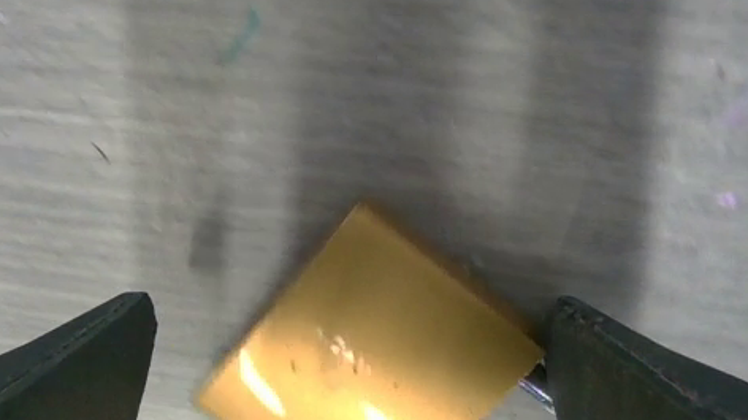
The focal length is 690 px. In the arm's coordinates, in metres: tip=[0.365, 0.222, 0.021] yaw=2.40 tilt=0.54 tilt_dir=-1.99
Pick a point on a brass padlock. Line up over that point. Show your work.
Brass padlock: pixel (385, 352)
Spot straight below the gripper: (342, 308)
Gap right in the picture ≈ 0.010 m
Gap up in the picture ≈ -0.007 m
Picture right, in the arm's axes = (cos(yaw), sin(yaw)) = (cos(2.40), sin(2.40)) = (-0.737, 0.675)
Picture up, in the arm's axes = (-sin(yaw), cos(yaw)) = (-0.675, -0.737)
Move = gap right × picture right + gap up × picture up = 0.010 × (-0.737, 0.675) + (-0.007) × (-0.675, -0.737) = (-0.003, 0.012) m
Goal = tip + move = (0.365, 0.222) + (-0.003, 0.012) = (0.362, 0.234) m
Length of the move = √((-0.003)² + 0.012²) = 0.012 m
Lined up to begin with (within 0.02 m)? 0.012 < 0.02, so yes
